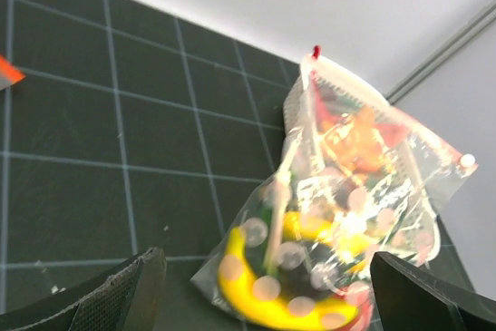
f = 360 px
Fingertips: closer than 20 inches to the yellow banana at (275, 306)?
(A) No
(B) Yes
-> B
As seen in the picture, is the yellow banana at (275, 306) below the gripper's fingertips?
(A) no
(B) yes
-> B
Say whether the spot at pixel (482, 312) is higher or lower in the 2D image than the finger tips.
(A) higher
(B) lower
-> B
